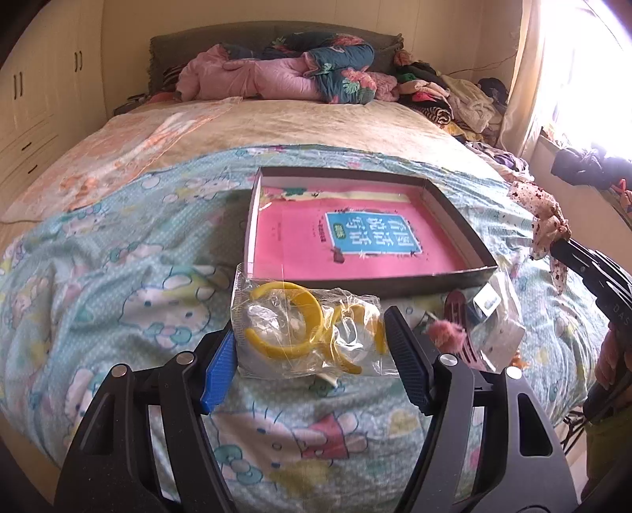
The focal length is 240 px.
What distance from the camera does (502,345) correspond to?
19.6 cm

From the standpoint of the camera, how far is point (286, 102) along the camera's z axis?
1006 millimetres

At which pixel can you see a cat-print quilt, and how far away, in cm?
[117,276], 17.9 cm

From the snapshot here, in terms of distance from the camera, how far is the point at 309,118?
0.75 metres

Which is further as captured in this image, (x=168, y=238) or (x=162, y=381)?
(x=168, y=238)

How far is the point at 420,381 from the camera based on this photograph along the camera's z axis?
0.07 m

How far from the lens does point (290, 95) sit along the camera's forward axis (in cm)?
103.5

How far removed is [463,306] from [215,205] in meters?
0.35

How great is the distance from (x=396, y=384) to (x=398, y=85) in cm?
193.9

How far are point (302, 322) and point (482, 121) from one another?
1969 mm

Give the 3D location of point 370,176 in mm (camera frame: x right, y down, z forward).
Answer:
(93, -128, 393)

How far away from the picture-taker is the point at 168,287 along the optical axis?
0.20 m

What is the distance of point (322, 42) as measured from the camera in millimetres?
1063

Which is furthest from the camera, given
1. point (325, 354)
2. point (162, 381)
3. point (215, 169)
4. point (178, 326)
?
point (215, 169)

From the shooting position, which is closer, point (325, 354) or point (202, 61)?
point (325, 354)

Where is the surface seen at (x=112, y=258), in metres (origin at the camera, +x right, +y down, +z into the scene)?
(-0.270, 0.009, 0.240)

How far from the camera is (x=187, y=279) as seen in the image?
215mm

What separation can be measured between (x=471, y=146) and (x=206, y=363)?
1.84 metres
